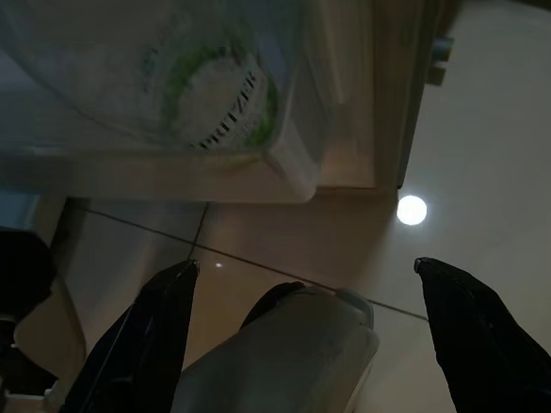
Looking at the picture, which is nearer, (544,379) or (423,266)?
(544,379)

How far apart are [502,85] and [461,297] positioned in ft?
1.899

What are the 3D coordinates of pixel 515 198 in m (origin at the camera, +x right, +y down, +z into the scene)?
(0.326, -0.012, 0.515)

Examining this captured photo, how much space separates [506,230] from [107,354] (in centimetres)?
55.3

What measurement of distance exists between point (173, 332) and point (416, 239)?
49.7 centimetres

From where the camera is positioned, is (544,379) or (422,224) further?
(422,224)

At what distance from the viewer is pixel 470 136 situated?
0.547 meters

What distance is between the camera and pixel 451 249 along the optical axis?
1.709ft

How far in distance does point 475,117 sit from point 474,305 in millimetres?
549

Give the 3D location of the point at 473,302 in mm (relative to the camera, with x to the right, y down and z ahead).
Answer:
(44, 21, 85)

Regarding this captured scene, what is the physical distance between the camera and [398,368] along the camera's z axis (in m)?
0.497

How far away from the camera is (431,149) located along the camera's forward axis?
55.9 cm

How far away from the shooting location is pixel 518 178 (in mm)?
520

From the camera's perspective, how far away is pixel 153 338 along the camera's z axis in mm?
80

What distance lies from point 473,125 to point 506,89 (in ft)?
0.231

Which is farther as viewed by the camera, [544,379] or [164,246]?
[164,246]

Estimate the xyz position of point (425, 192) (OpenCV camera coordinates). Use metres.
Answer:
(0.215, -0.020, 0.548)

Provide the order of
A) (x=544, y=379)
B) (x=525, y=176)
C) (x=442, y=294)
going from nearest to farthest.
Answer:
(x=544, y=379)
(x=442, y=294)
(x=525, y=176)

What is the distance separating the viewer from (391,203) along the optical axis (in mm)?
558

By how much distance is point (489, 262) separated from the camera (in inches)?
19.89

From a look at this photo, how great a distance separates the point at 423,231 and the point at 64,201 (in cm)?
61.4

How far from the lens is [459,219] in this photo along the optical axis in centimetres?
52.8

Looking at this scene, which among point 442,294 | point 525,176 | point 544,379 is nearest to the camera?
point 544,379
